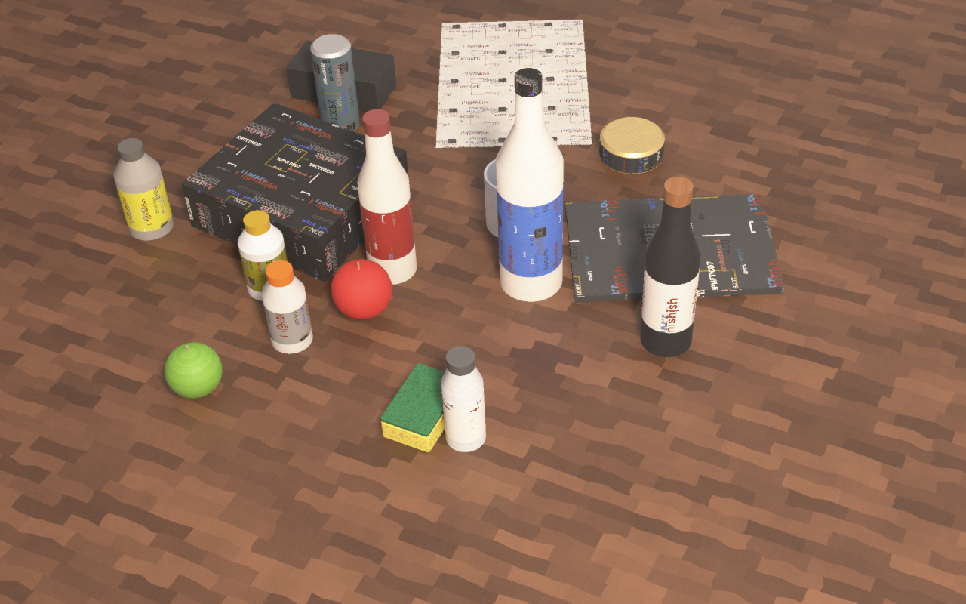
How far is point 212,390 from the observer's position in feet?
5.207

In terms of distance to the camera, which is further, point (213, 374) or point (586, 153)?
point (586, 153)

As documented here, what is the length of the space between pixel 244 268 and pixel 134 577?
1.351 ft

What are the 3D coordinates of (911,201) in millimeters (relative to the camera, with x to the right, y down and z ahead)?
(544, -128, 1796)

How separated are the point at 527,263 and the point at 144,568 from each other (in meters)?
0.548

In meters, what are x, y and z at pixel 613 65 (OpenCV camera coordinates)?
(0.188, -0.339, 2.025)

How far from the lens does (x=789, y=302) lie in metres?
1.676

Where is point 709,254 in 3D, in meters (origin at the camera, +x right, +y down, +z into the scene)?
(0.276, -0.058, 1.723)

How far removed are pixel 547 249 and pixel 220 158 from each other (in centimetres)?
45.0

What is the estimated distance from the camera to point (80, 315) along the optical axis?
1701 mm

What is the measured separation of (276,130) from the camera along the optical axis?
1.826 metres

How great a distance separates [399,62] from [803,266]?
0.680 meters

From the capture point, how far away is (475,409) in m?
1.489

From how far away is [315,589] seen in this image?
1.413 metres

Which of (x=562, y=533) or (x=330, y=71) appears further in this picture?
(x=330, y=71)

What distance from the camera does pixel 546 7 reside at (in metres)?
2.135

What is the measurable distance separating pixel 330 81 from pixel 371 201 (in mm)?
300

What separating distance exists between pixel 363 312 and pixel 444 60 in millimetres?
549

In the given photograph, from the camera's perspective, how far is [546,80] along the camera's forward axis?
6.577ft

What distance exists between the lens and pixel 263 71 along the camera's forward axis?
2.044m

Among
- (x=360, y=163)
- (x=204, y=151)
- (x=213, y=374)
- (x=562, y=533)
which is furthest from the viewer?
(x=204, y=151)

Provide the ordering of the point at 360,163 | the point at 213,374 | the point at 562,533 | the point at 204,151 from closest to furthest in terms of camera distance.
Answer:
the point at 562,533, the point at 213,374, the point at 360,163, the point at 204,151

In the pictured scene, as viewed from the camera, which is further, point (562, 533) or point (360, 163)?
point (360, 163)
